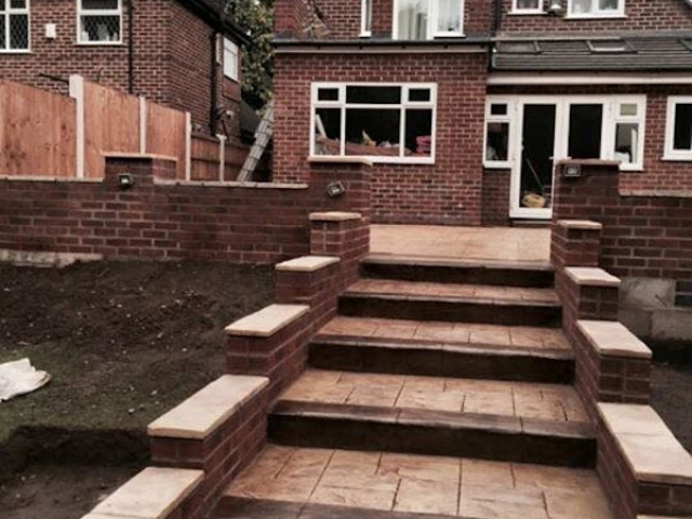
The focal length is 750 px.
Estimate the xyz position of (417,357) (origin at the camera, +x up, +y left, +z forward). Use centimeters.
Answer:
(-64, -47, 493)

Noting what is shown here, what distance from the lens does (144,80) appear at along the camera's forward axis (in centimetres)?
1564

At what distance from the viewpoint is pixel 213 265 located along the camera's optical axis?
23.1ft

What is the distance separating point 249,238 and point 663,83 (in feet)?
28.2

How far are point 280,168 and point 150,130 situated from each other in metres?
2.46

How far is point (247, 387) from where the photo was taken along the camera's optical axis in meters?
3.94

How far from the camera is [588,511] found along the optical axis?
3.39 m

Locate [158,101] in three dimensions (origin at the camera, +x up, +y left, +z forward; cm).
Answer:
(330, 390, 1562)

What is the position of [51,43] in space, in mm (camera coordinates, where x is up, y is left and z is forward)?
(4564, 6234, 15883)

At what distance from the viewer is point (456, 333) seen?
5.30m

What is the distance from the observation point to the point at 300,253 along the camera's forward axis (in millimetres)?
6961

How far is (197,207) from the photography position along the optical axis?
7113 mm

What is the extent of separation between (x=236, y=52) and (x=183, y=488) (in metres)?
19.8

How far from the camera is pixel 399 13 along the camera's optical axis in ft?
46.8

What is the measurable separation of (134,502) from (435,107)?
34.3 feet

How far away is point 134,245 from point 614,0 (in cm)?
1186

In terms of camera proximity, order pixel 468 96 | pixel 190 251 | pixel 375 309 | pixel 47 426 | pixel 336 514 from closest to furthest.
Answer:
pixel 336 514
pixel 47 426
pixel 375 309
pixel 190 251
pixel 468 96

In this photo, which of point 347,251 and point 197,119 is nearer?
point 347,251

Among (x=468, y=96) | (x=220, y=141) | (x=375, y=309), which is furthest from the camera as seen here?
(x=220, y=141)

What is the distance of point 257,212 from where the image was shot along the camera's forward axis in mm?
7004

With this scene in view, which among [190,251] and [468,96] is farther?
[468,96]

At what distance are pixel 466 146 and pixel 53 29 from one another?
9296 mm

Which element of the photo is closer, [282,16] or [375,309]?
[375,309]
